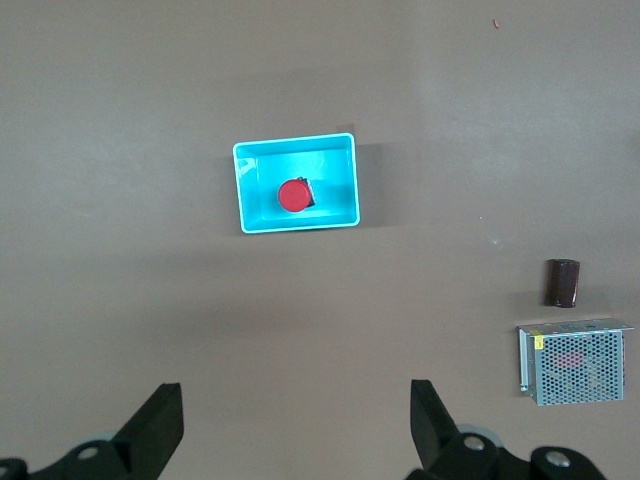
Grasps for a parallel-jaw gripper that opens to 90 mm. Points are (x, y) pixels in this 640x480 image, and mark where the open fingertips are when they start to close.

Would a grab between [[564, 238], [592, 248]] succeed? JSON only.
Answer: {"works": false, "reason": "misses"}

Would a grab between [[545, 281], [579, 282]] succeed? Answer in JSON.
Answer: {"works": true}

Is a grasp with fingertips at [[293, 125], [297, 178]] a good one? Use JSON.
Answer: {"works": false, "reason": "finger_hits_object"}

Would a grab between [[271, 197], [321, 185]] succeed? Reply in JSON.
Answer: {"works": true}

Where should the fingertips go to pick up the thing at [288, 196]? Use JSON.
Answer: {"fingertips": [[294, 170], [300, 218]]}

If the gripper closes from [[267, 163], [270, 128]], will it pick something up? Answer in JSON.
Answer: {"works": true}

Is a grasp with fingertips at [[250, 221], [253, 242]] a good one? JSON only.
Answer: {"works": false, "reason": "finger_hits_object"}

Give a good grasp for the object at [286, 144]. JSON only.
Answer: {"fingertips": [[295, 132], [297, 155]]}

